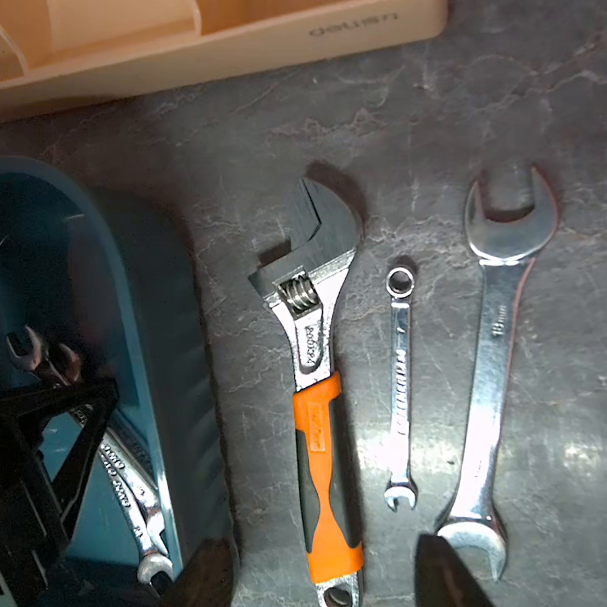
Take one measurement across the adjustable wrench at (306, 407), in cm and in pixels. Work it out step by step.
Physical size ≈ 17.4 cm
Endpoints: (304, 178), (308, 562)
Apparent size = sqrt((308 - 304)^2 + (562 - 178)^2) = 384 px
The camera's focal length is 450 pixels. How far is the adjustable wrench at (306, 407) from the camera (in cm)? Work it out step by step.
Distance from the camera = focal length * physical size / apparent size = 450 * 17.4 / 384 = 20.4 cm
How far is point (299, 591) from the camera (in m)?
0.249
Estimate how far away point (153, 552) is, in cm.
26.7
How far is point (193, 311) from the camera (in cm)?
22.6
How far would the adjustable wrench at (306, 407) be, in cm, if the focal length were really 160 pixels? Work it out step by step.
Distance from the camera = focal length * physical size / apparent size = 160 * 17.4 / 384 = 7.2 cm
